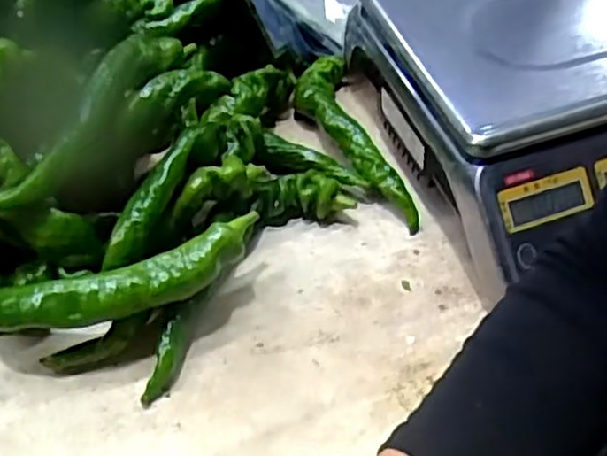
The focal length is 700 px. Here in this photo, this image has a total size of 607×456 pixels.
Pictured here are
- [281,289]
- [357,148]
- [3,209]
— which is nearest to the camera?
[3,209]

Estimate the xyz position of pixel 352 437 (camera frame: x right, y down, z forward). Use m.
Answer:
(0.034, 0.142, 0.476)

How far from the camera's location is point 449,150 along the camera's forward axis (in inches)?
20.53

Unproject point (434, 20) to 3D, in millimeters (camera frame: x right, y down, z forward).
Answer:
(112, -175, 586)

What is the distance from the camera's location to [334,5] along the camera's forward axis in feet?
2.76

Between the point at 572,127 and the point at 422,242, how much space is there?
0.15 meters

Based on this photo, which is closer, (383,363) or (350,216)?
(383,363)

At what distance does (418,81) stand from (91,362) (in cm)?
32.5

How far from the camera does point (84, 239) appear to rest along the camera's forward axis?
519mm

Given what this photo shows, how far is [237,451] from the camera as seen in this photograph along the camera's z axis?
47.7cm

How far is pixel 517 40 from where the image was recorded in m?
0.57

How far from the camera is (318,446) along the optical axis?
0.47 m

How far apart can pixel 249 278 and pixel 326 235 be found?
77 mm

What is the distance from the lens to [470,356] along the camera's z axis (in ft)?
1.11

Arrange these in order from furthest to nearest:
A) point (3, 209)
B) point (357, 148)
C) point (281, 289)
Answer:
point (357, 148)
point (281, 289)
point (3, 209)

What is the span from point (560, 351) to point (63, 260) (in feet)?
1.15

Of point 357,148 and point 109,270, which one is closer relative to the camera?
point 109,270

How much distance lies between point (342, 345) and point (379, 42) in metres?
0.26

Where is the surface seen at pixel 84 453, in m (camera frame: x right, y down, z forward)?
(-0.144, 0.151, 0.483)

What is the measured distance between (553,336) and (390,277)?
248 mm

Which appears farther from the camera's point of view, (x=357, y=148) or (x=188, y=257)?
(x=357, y=148)

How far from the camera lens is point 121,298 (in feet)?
1.60

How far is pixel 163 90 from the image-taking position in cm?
53.3
